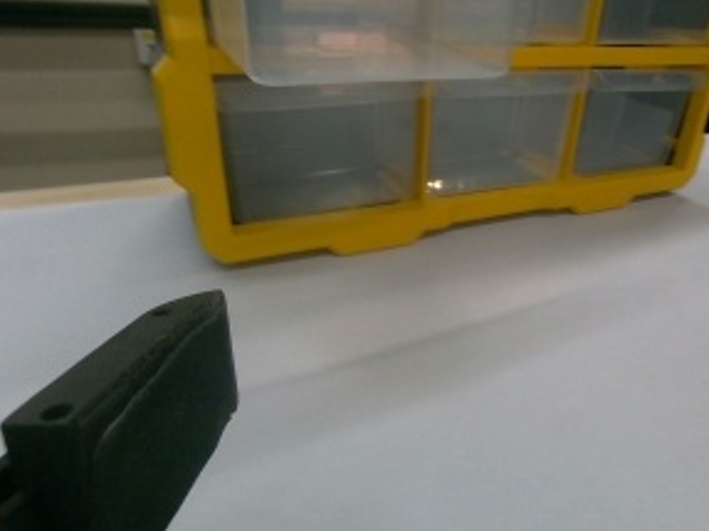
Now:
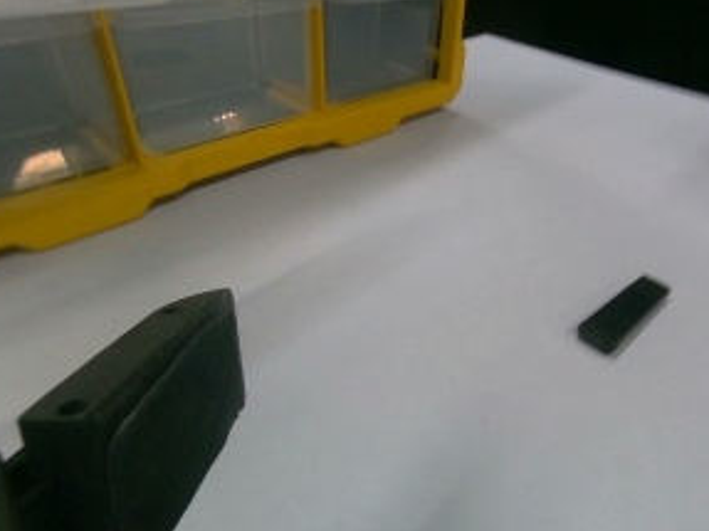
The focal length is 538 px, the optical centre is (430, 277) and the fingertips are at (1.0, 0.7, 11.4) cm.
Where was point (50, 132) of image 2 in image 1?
[356, 171]
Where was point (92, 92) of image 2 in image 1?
[398, 145]
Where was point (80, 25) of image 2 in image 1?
[411, 93]
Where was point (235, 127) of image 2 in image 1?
[493, 184]
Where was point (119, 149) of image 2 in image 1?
[409, 188]
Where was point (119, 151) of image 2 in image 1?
[408, 190]
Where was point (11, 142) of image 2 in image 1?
[332, 175]
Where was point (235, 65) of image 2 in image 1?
[493, 137]
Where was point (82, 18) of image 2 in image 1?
[416, 87]
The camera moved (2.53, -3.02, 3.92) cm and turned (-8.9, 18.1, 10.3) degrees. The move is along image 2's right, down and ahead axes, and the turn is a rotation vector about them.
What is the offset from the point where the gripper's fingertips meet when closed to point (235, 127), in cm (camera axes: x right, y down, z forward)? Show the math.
Same point in image 1: (493, 184)
Lens distortion: small
With the camera's turn undone = (493, 184) rotated by (8.9, -18.1, -10.3) degrees = (294, 97)
Parallax in x = 294 - 235 = 59 px
Pixels from centre = 294 - 430 = -136 px
Depth = (focal length * move right - pixels from centre * move ahead) / parallax = (538 * 2.53 - (-136) * 3.92) / 59 = (1361.14 - (-533.12)) / 59 = 1894.26 / 59 = 32.1 cm
Right of the camera = (x - centre x) * depth / focal length = (235 - 430) * 32.1 / 538 = -11.6 cm
Down from the camera = (y - centre y) * depth / focal length = (127 - 277) * 32.1 / 538 = -8.9 cm
From the fingertips = (right, down, depth) - fingertips = (-11.6, -8.9, 32.1) - (1.0, 0.7, 11.4) = (-12.6, -9.6, 20.7) cm
Between the fingers? no
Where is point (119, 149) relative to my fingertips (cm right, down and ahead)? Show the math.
Same point in image 1: (409, 188)
Lens distortion: small
With the camera's turn undone = (409, 188) rotated by (8.9, -18.1, -10.3) degrees = (200, 111)
Parallax in x = 200 - 119 = 81 px
Pixels from centre = 200 - 430 = -230 px
Depth = (focal length * move right - pixels from centre * move ahead) / parallax = (538 * 2.53 - (-230) * 3.92) / 81 = (1361.14 - (-901.6)) / 81 = 2262.74 / 81 = 27.9 cm
Right of the camera = (x - centre x) * depth / focal length = (119 - 430) * 27.9 / 538 = -16.1 cm
Down from the camera = (y - centre y) * depth / focal length = (149 - 277) * 27.9 / 538 = -6.6 cm
From the fingertips = (right, down, depth) - fingertips = (-16.1, -6.6, 27.9) - (1.0, 0.7, 11.4) = (-17.1, -7.3, 16.5) cm
Between the fingers? no
